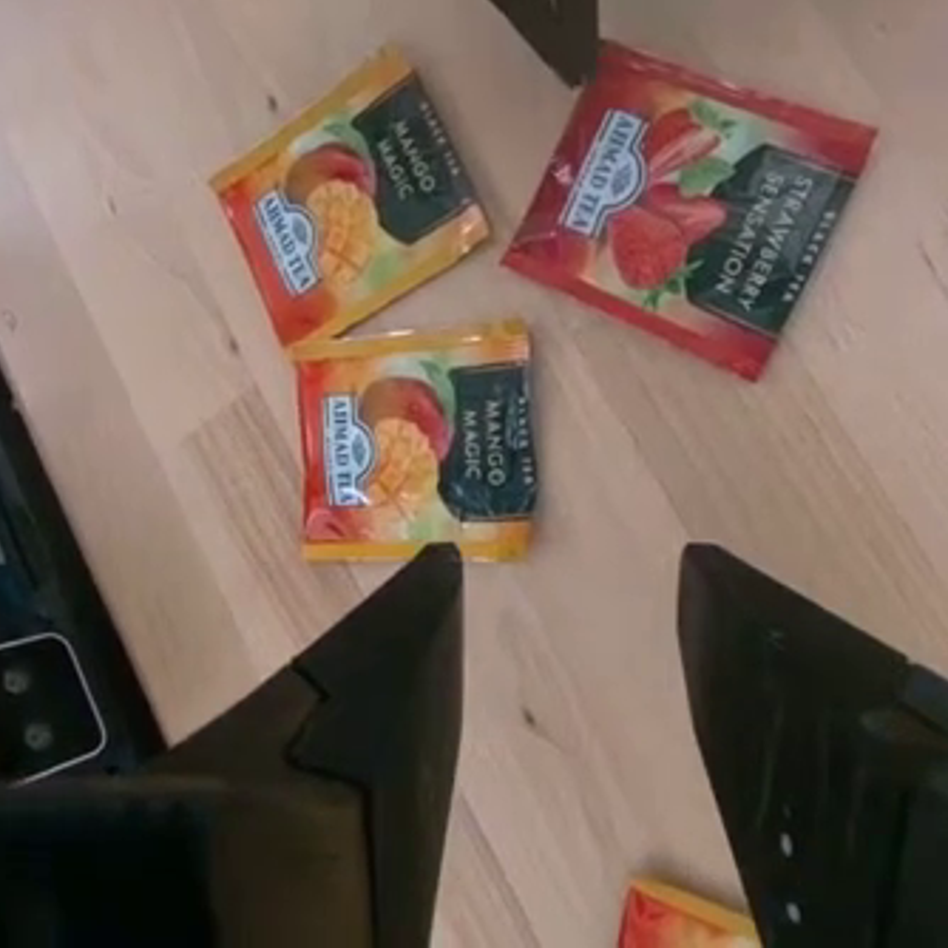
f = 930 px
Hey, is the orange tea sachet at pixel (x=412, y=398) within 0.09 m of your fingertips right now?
nope

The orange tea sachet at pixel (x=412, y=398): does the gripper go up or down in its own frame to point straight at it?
down

